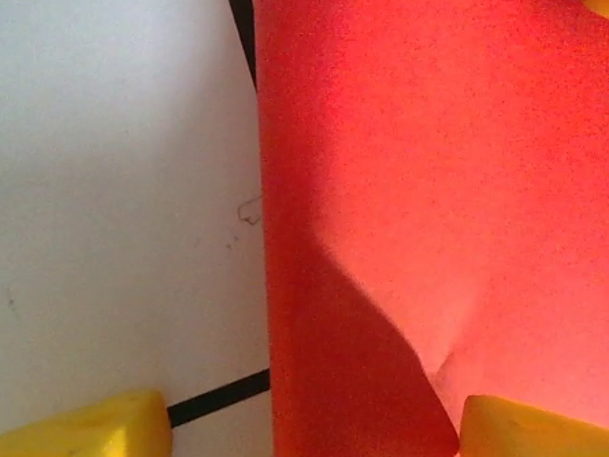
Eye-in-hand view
Given 20 centimetres, is point (147, 364) nearer the camera than that?
(A) No
(B) Yes
Answer:
B
how far away is point (438, 448) from the camera in this shot
(A) 22 centimetres
(B) 5 centimetres
(C) 10 centimetres
Answer:
C
what is distance between point (452, 4) and point (438, 448)
(A) 15 centimetres
(B) 27 centimetres
(C) 4 centimetres
(D) 8 centimetres
Answer:
D
Tell me how far into the scene point (452, 4) sits, measured from the camera.
(A) 10 centimetres
(B) 3 centimetres
(C) 6 centimetres
(D) 16 centimetres
Answer:
A
From where this photo was taken, how far away is point (498, 184)?
(A) 10 centimetres
(B) 3 centimetres
(C) 5 centimetres
(D) 1 centimetre
Answer:
A
distance point (498, 184) and point (281, 312)
(A) 9 centimetres
(B) 2 centimetres
(C) 18 centimetres
(D) 5 centimetres
Answer:
D
What's the camera's distance to point (393, 51)?
(A) 9 centimetres
(B) 42 centimetres
(C) 20 centimetres
Answer:
A
At what distance from the camera does point (281, 312) appear?
(A) 9 centimetres
(B) 38 centimetres
(C) 19 centimetres
Answer:
A
